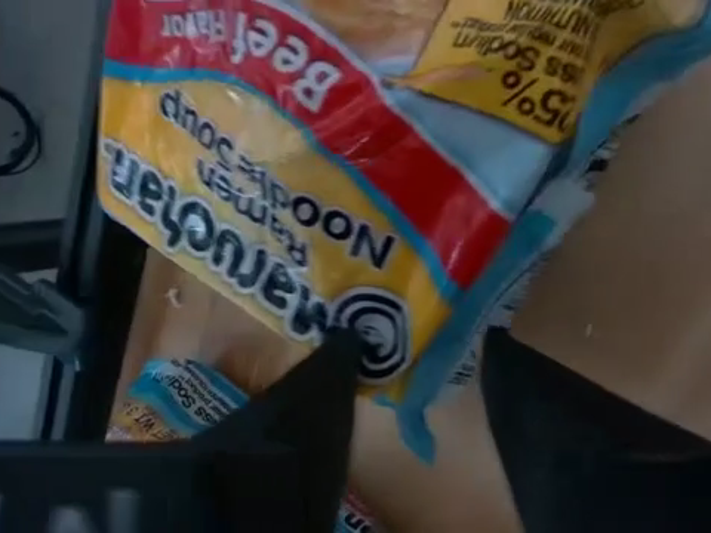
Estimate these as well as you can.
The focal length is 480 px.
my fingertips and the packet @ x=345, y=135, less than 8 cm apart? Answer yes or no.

Yes.

